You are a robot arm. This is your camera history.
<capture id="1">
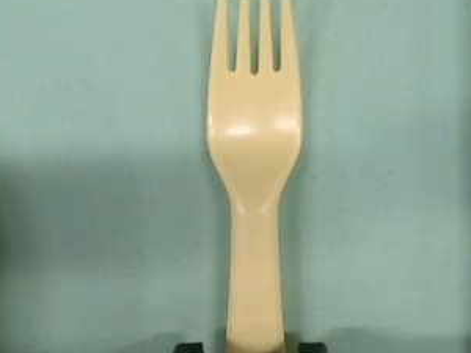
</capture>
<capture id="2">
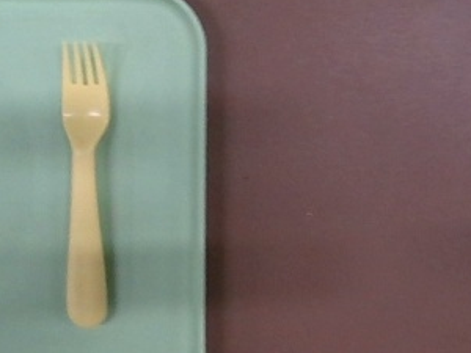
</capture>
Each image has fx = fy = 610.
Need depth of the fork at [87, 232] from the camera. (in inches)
13.7
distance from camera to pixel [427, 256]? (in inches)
13.3
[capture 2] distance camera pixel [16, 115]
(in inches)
13.5
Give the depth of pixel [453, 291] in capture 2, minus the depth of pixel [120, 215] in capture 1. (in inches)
6.6
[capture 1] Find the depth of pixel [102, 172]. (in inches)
6.8
